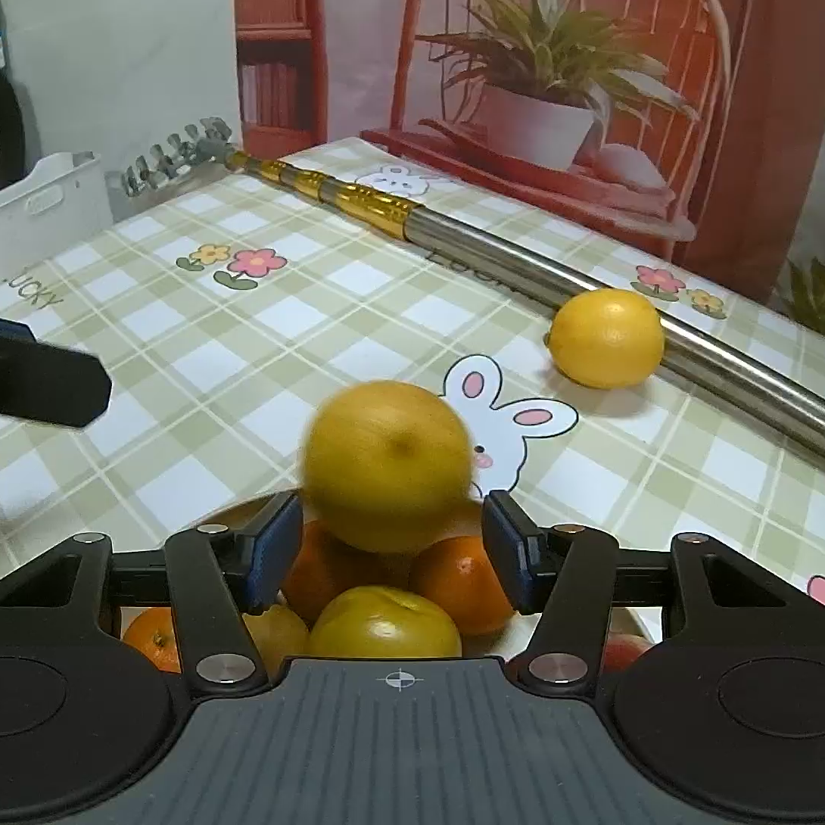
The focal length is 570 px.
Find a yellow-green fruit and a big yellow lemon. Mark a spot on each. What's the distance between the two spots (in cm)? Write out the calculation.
Yellow-green fruit: at (386, 625), depth ≈ 14.6 cm
Big yellow lemon: at (388, 466), depth ≈ 13.6 cm
Offset across the image ≈ 4.7 cm
Depth offset = 14.6 - 13.6 = 1.0 cm
Total distance = √(offset across the image² + depth offset²) = √(4.7² + 1.0²) = 4.8 cm
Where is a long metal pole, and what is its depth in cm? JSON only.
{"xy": [759, 387], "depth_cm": 27.0}
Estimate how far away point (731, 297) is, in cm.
39.1
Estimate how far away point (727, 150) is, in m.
0.498
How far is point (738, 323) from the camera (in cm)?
36.0
